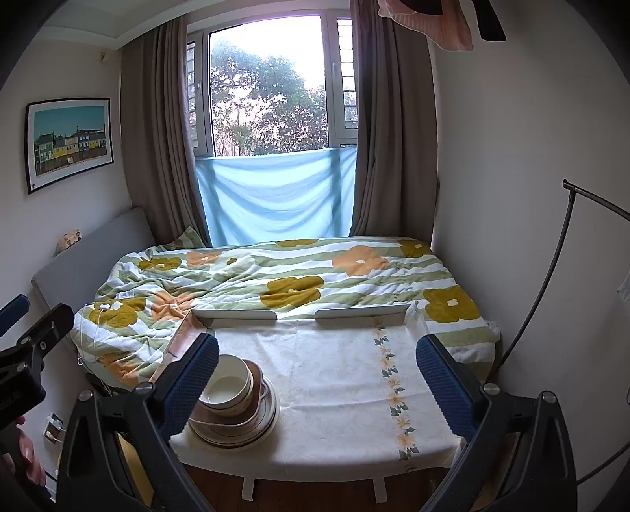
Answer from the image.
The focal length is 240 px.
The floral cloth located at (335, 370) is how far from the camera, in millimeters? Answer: 474 mm or so.
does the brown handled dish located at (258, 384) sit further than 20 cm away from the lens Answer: Yep.
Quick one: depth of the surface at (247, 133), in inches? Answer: 58.9 in from the camera.
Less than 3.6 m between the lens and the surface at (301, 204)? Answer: Yep.
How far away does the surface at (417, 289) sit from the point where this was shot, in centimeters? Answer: Somewhere near 100.4 cm.
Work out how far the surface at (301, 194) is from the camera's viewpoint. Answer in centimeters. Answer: Approximately 162.2 cm.
